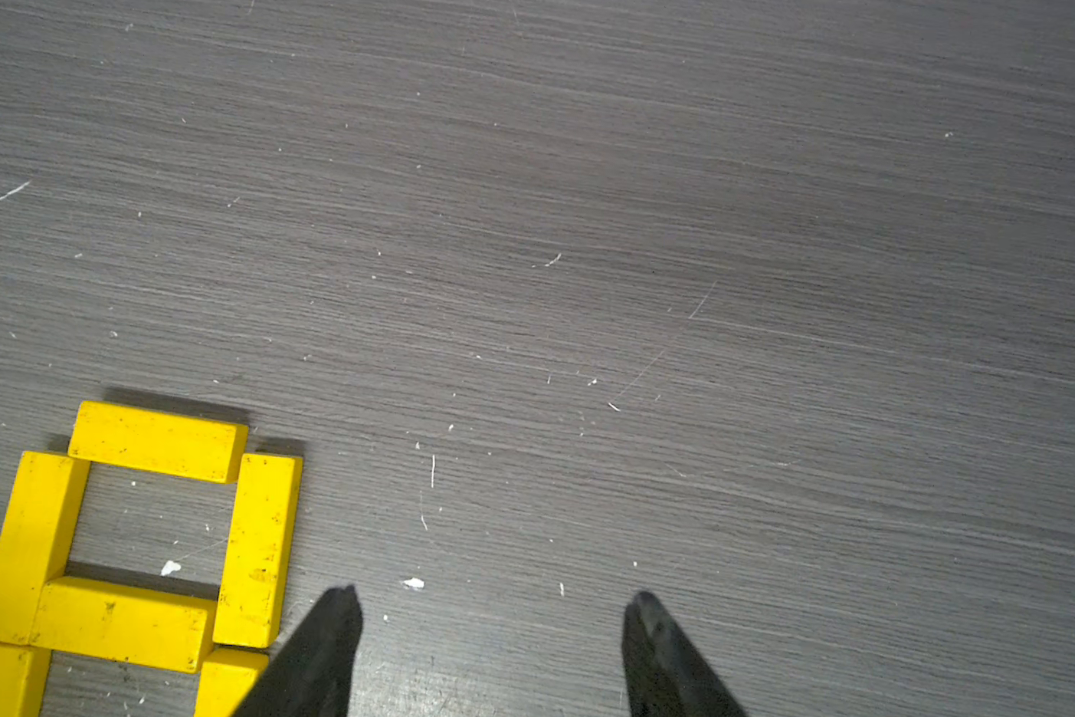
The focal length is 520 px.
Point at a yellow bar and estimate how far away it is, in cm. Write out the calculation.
Pixel: (253, 580)
Edge pixels: (228, 546), (289, 554)
Span in pixels = sqrt((289 - 228)**2 + (554 - 546)**2) = 62 px
Physical span ~ 3.3 cm
Distance from the camera = focal length * physical span / span in pixels = 520 * 3.3 / 62 = 27.7 cm
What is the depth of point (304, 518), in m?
0.293
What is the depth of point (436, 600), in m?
0.283
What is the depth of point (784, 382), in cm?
29.9
